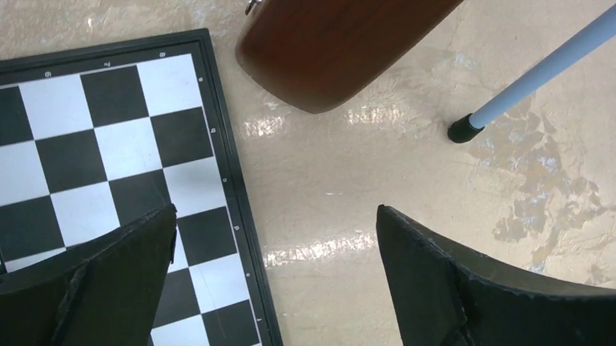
Input: Advance the TCP 100 mm along its approach direction: would it remain short of the chessboard near [70, 162]? Write 1 for yes and 0 for no.
Output: 0
Input: Checking alignment with the chessboard near [70, 162]: does the arm go left or right?
Output: left
Input: distance left right from fingers to the little brown metronome near [350, 26] in millimeters?
Output: right: 32
Input: From the fingertips, how far forward (along the gripper axis) is the little brown metronome near [350, 26] in millimeters?
Output: 57
